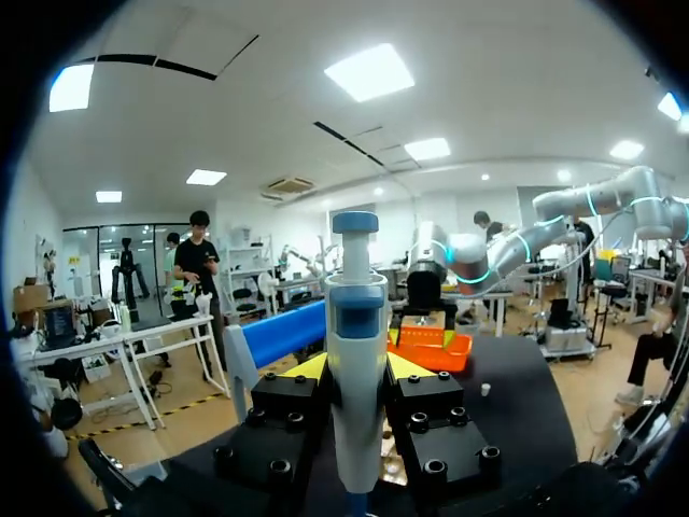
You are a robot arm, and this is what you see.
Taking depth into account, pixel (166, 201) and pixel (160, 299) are 2.25 m apart.
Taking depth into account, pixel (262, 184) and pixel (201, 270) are 2.63 m apart.
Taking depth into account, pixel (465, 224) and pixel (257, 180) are 4.51 m apart.
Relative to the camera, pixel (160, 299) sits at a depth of 3.87 m.
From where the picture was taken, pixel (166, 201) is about 3.39 m away.
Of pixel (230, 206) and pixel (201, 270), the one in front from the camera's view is pixel (201, 270).
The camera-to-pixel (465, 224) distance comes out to 4.82 m.
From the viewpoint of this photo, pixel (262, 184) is 3.84 m away.
